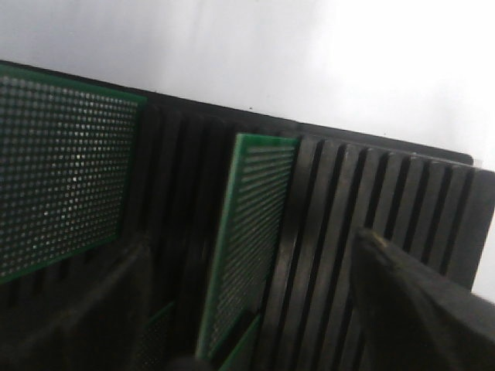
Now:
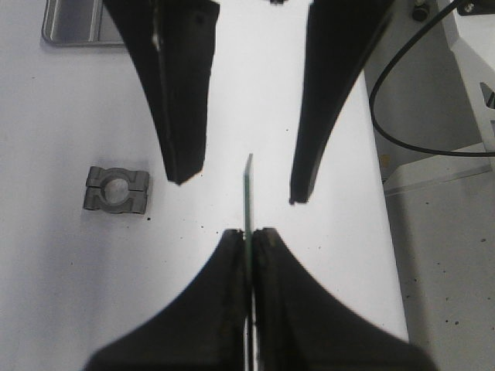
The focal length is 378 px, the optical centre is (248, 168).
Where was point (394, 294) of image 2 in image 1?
out of view
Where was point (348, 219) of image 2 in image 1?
out of view
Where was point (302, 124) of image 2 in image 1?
moved
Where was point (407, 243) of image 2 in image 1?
out of view
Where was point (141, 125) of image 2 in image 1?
out of view
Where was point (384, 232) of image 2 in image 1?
out of view
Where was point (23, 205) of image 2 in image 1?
out of view
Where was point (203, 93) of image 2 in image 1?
moved
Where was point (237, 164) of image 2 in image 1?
out of view
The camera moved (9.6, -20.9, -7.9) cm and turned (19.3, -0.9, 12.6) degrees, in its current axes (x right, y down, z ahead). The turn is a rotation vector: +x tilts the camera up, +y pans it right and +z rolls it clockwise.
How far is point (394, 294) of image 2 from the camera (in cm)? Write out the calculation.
Same point in image 1: out of view, so can't triangulate
Depth by eye: about 31.8 cm
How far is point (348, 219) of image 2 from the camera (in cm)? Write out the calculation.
Same point in image 1: out of view, so can't triangulate
Depth by eye: about 33.8 cm
